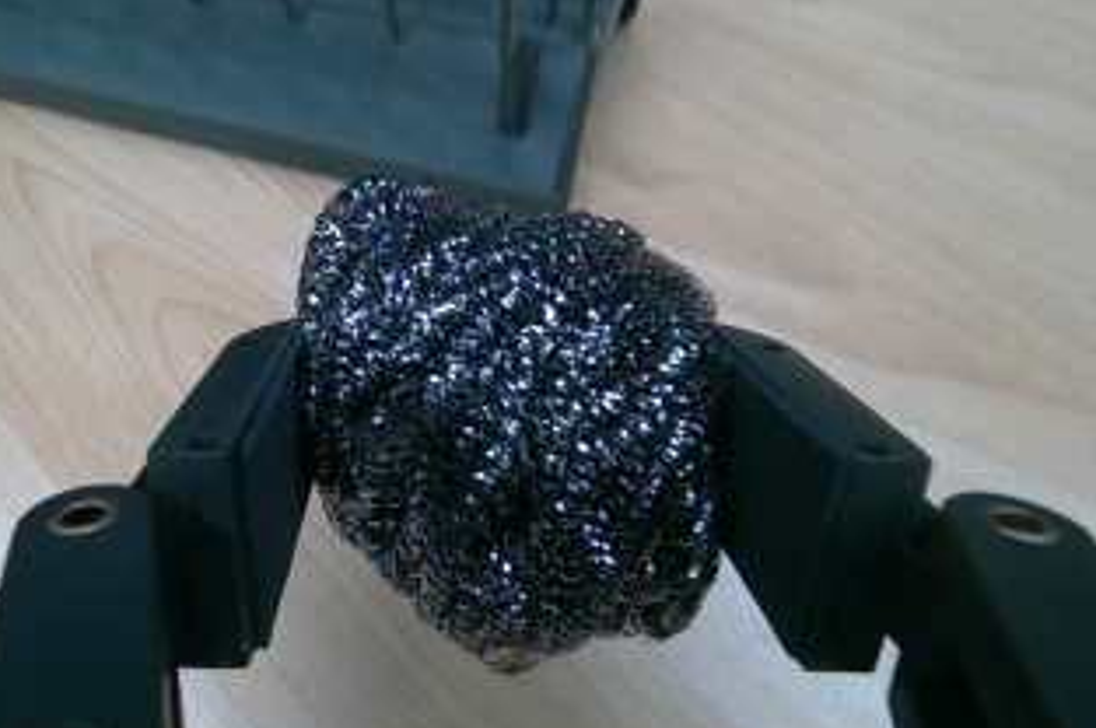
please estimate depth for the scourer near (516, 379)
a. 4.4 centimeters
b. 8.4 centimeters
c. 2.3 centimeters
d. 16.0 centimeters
b

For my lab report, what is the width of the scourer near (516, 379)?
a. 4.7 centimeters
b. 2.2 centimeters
a

